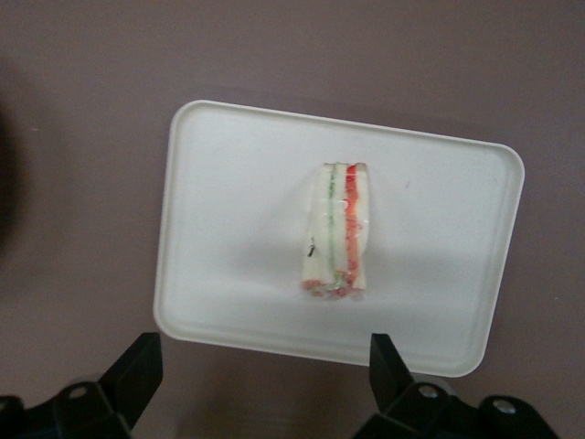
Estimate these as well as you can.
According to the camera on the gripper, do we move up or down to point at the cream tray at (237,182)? up
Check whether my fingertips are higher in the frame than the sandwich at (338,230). no
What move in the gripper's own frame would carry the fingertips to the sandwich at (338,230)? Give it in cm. right: 6.1 cm / up: 0.8 cm / forward: 23.1 cm
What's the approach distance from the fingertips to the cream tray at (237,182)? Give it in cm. approx. 23.4 cm
